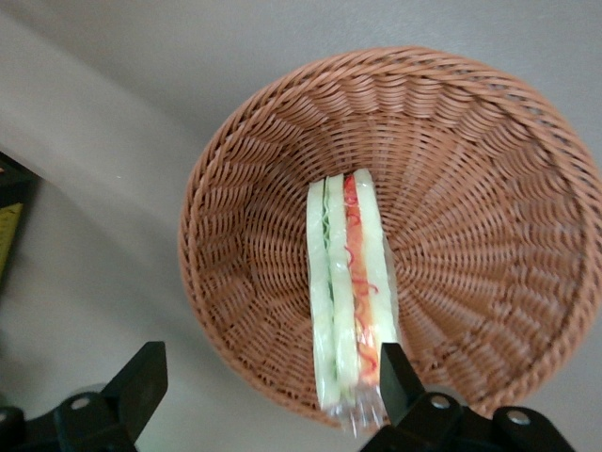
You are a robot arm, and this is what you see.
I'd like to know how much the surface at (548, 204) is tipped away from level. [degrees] 60
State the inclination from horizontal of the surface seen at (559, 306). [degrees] 62
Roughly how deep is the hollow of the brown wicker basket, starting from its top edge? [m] 0.040
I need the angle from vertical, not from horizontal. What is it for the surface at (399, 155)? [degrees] 83
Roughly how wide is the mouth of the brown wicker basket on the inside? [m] 0.270
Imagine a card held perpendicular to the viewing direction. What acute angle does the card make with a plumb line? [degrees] 69
